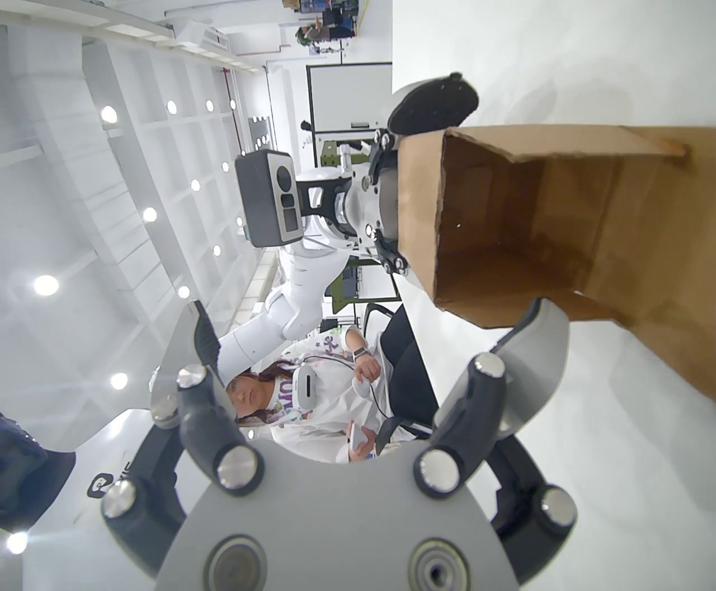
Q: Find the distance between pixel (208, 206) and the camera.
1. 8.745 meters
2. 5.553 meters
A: 2. 5.553 meters
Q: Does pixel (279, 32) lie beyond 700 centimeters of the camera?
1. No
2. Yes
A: 1. No
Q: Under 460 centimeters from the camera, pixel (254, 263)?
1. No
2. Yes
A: 1. No
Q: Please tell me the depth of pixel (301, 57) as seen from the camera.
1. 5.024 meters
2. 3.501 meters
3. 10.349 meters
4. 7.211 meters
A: 1. 5.024 meters
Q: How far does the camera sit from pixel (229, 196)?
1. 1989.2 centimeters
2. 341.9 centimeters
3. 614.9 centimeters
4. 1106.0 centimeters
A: 3. 614.9 centimeters
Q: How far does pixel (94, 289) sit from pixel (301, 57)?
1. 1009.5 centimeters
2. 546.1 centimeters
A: 2. 546.1 centimeters
